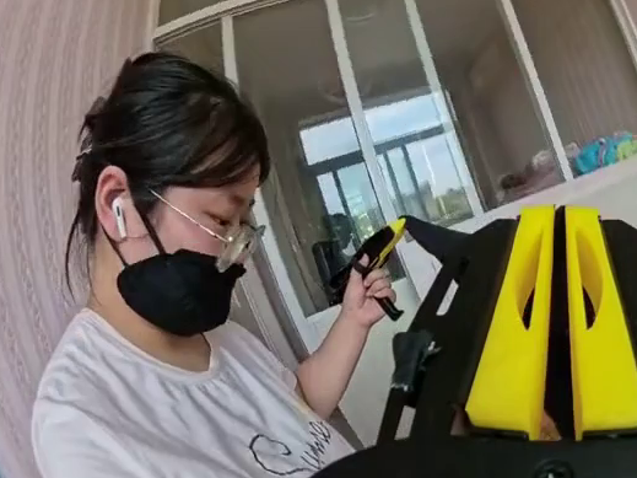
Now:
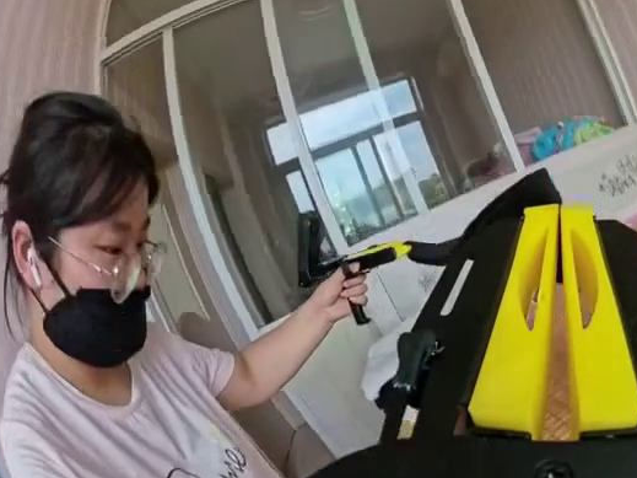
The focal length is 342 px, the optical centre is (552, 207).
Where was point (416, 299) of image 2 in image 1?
hidden
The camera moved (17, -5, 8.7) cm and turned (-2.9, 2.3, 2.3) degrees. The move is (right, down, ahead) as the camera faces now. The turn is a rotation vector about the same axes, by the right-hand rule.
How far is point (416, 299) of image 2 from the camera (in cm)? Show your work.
Same point in image 1: hidden, so can't triangulate
Depth by eye ≈ 140.6 cm
